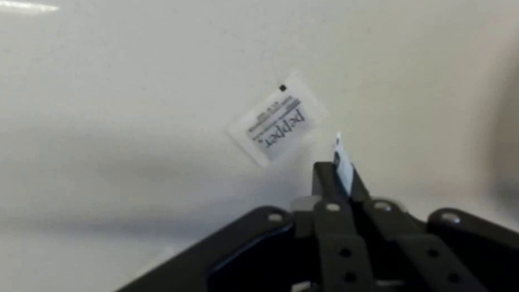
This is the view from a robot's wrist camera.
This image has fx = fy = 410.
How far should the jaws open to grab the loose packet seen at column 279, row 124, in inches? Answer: 1.0 inches
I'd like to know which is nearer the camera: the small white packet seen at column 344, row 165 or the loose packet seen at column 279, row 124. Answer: The small white packet
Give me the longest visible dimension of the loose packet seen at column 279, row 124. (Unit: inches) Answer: 1.6 inches
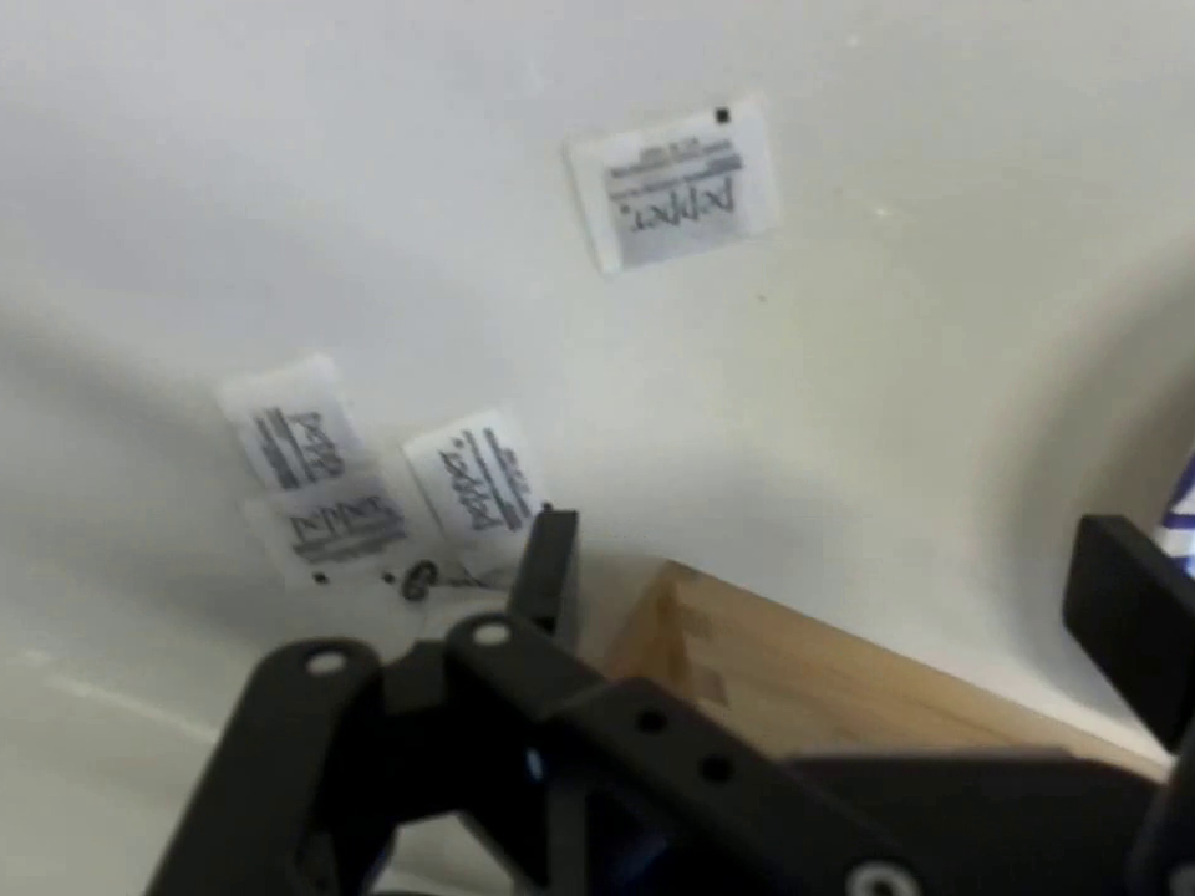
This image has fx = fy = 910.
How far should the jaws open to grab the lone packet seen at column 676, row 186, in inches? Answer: 1.0 inches
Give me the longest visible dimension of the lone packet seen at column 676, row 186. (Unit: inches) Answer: 1.6 inches
